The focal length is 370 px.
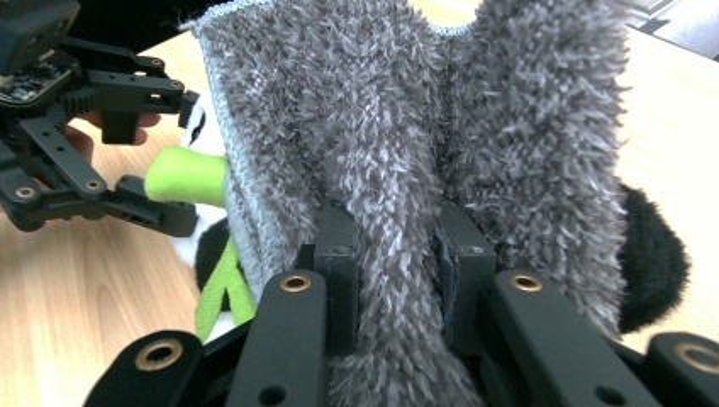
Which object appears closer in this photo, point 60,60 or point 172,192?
point 172,192

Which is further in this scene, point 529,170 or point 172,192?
point 172,192

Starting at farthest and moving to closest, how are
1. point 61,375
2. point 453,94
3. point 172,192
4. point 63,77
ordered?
point 61,375 > point 63,77 > point 172,192 > point 453,94

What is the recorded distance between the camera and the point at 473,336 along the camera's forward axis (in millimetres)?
77

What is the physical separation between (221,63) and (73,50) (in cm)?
16.0

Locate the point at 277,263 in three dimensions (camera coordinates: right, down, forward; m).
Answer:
(-0.020, 0.015, 0.089)

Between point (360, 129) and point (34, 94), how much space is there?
0.171 m

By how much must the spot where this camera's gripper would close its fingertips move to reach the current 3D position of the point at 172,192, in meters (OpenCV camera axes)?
(-0.069, -0.010, 0.006)

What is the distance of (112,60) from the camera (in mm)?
211

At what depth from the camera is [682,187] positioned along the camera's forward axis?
0.234 meters

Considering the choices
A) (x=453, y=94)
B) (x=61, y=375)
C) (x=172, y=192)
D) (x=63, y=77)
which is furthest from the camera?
(x=61, y=375)

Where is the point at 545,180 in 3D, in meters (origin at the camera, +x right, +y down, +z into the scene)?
(0.041, -0.005, 0.081)

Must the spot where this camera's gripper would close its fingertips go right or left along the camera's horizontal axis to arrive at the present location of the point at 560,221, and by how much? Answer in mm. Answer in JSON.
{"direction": "right", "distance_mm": 35}

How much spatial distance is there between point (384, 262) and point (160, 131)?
315 mm

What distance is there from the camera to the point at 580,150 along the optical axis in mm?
78

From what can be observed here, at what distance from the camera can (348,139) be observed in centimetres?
9.4

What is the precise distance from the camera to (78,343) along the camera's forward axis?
224 mm

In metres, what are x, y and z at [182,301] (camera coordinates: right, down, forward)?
(-0.111, 0.062, 0.232)

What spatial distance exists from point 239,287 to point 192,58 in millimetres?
368

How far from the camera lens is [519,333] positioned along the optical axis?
0.058 metres

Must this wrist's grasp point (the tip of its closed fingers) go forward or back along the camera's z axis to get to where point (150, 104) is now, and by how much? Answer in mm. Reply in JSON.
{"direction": "forward", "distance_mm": 105}

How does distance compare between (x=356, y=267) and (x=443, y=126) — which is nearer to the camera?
(x=356, y=267)

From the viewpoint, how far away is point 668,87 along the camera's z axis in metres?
0.282

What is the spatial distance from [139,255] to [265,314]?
238 millimetres

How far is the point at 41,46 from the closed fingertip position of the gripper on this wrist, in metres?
0.180

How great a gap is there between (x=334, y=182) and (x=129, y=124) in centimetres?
19.3

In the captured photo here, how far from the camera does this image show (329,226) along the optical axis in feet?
0.275
